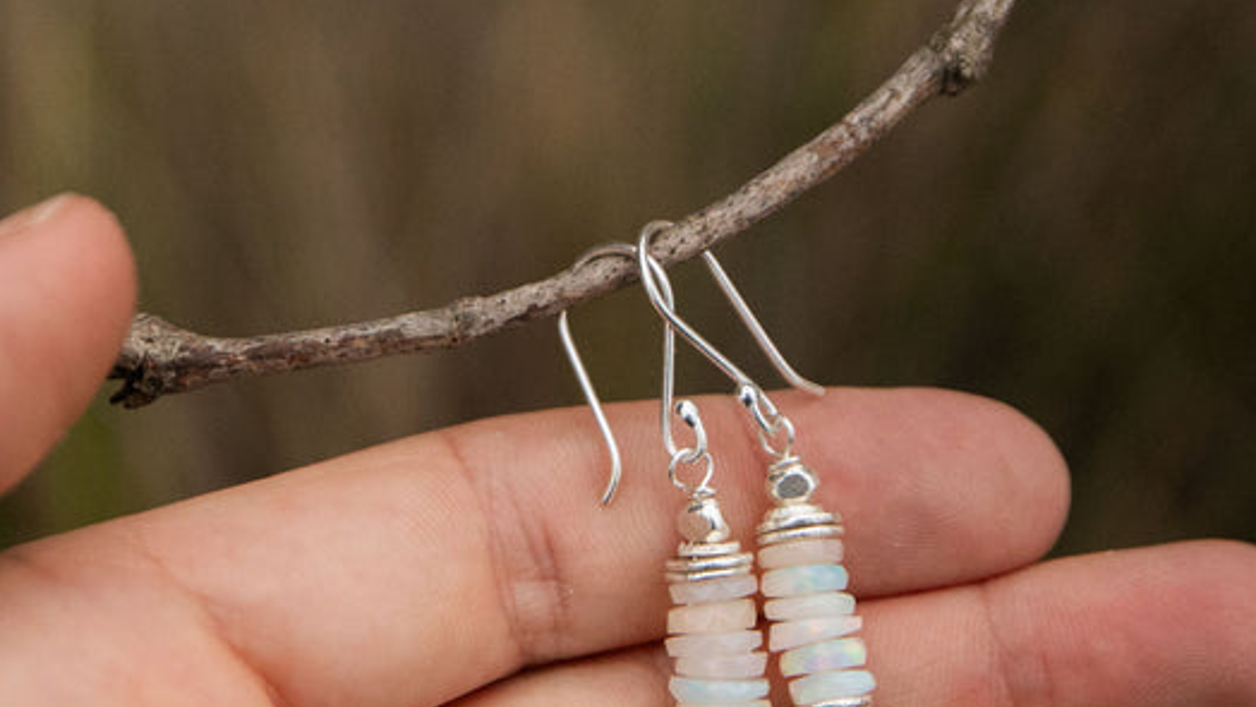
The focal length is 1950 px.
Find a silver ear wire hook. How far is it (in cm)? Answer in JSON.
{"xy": [667, 396], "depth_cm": 13.9}
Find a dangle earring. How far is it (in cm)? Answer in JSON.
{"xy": [698, 585], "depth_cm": 13.4}
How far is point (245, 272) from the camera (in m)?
0.17
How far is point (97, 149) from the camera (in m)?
0.16
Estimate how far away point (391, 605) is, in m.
0.13
